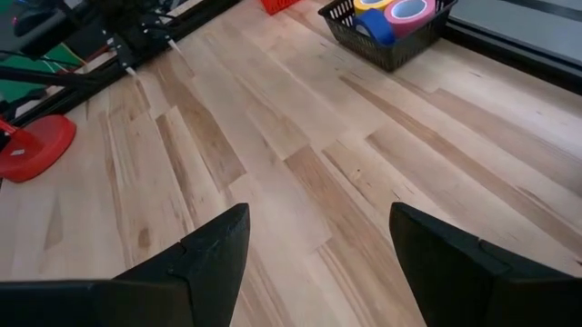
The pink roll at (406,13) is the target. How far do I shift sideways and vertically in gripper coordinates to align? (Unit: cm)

The gripper should go 13.2 cm right and 10.5 cm up.

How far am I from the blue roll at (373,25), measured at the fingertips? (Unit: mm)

328 mm.

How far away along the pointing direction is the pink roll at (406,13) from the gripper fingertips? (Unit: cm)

32.6 cm more.

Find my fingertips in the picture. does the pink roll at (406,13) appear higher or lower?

In the picture, the pink roll at (406,13) appears higher than the fingertips.

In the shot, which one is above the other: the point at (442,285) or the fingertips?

The fingertips appear above the point at (442,285) in the shot.

